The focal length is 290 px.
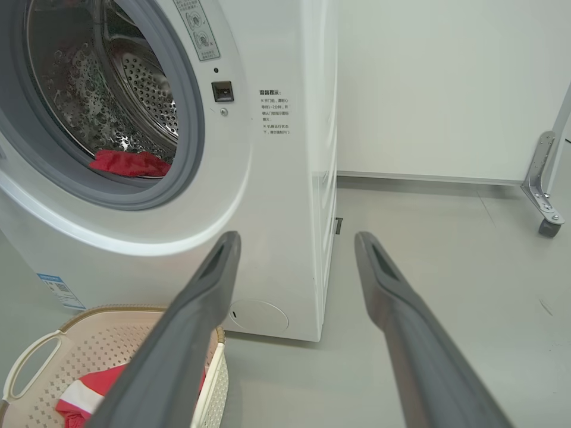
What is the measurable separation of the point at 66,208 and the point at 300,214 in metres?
0.38

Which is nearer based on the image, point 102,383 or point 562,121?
point 102,383

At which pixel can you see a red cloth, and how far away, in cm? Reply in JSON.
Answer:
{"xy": [128, 163], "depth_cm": 46.9}

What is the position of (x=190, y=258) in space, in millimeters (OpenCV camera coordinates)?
(-141, 66, 432)

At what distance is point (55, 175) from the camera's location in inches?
16.41

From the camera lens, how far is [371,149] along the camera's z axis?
87.0cm

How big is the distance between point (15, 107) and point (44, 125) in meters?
0.05

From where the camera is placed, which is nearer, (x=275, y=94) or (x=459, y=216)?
(x=275, y=94)

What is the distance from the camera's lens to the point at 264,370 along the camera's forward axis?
1.641ft

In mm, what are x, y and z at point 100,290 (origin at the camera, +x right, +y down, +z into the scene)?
(-345, 142, 538)

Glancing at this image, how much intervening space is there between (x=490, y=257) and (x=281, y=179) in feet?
2.04

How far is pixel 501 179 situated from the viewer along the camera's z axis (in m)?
0.83

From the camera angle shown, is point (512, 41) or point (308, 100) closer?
point (308, 100)

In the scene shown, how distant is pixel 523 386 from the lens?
449 millimetres

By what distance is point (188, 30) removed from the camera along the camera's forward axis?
0.27m

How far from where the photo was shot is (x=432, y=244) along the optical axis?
2.404 ft

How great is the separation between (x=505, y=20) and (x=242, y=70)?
691 mm

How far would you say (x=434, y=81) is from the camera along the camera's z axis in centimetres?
72.2
